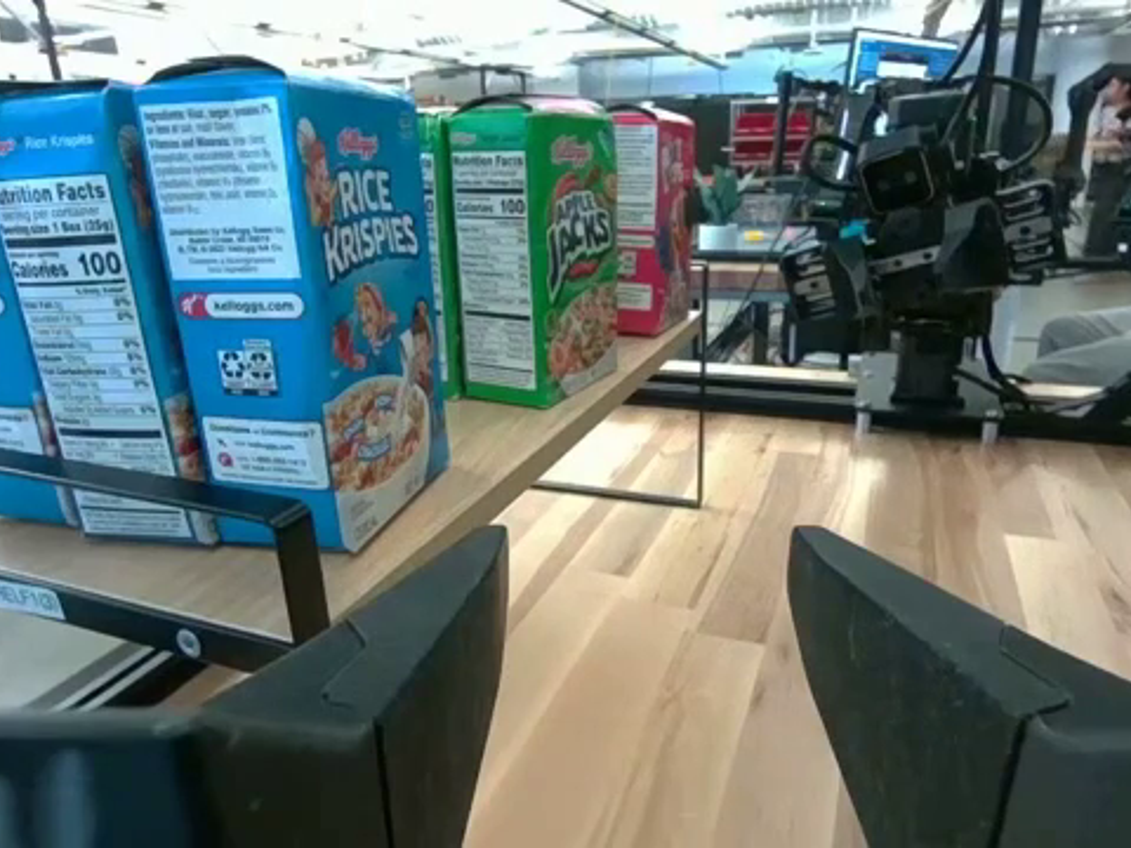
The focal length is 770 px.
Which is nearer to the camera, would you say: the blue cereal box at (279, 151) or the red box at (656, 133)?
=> the blue cereal box
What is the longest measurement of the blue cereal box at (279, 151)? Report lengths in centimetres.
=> ~11.6cm
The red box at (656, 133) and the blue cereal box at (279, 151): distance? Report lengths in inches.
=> ~10.9in
